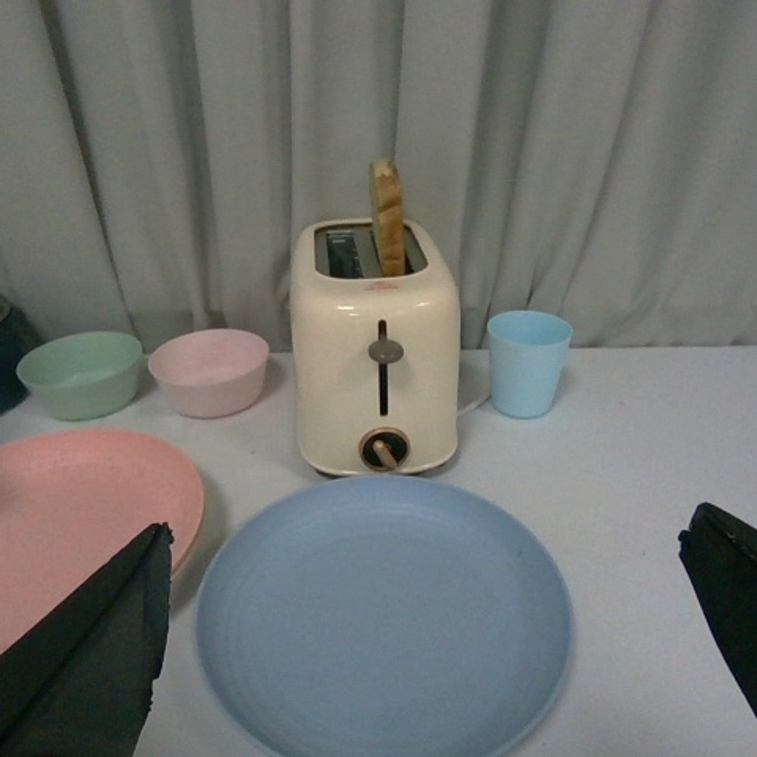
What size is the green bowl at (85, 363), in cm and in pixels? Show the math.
Physical span ≈ 10.5 cm
Edge pixels: (24, 384), (139, 368)
Span in pixels = sqrt((139 - 24)^2 + (384 - 368)^2) = 116 px
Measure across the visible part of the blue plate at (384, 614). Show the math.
Physical span ≈ 22.2 cm
Edge pixels: (197, 616), (570, 616)
Span in pixels = 570 - 197 = 373 px
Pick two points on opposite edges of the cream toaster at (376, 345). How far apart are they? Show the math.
Physical span ≈ 12.5 cm
Edge pixels: (293, 349), (459, 342)
Span in pixels = sqrt((459 - 293)^2 + (349 - 342)^2) = 166 px
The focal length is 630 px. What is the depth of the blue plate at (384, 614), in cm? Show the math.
Depth = focal length * physical span / span in pixels = 630 * 22.2 / 373 = 37.5 cm
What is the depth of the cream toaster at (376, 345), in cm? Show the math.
Depth = focal length * physical span / span in pixels = 630 * 12.5 / 166 = 47.4 cm
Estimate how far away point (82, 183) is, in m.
0.60
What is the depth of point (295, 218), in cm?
60.5
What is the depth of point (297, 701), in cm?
34.8
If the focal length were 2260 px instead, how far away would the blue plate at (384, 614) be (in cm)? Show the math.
Depth = focal length * physical span / span in pixels = 2260 * 22.2 / 373 = 134.5 cm
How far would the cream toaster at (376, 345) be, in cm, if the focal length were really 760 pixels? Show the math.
Depth = focal length * physical span / span in pixels = 760 * 12.5 / 166 = 57.2 cm
